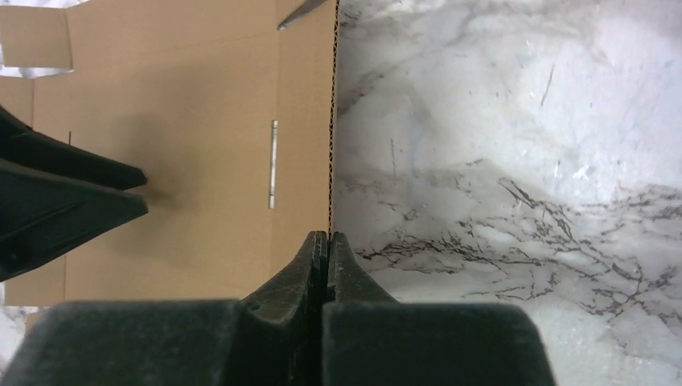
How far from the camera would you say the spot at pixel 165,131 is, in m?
around 0.286 m
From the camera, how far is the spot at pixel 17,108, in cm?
around 35.1 cm
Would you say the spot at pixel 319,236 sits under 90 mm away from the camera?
no
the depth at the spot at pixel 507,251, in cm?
around 17.4 cm
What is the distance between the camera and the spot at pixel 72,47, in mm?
around 335 mm
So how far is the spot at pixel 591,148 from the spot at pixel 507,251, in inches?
around 2.4 in
